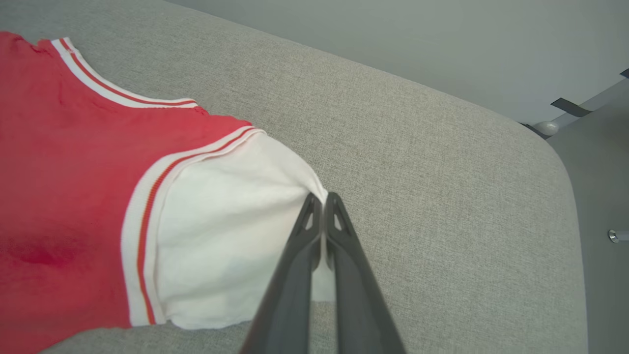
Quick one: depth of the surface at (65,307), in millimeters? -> approx. 142mm
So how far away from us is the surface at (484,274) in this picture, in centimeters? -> approx. 20.3cm
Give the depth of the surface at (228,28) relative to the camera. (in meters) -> approx. 0.270m
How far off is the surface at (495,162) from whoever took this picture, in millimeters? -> approx. 250mm
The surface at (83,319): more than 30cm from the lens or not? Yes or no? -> no
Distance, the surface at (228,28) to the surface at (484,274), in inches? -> approx. 14.1in
